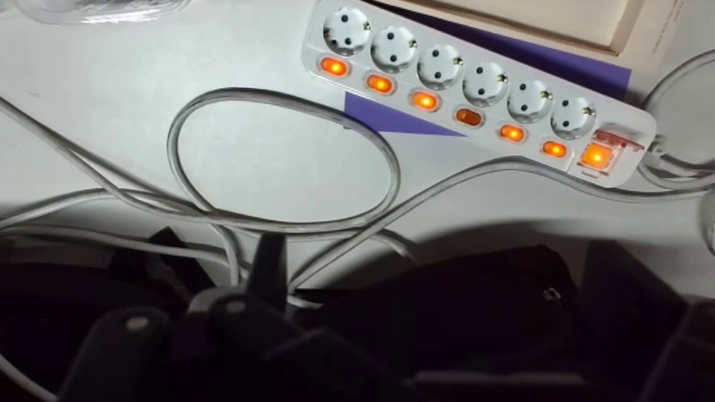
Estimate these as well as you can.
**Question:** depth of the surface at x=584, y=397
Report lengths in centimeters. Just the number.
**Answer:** 9.6

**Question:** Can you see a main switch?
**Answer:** Yes.

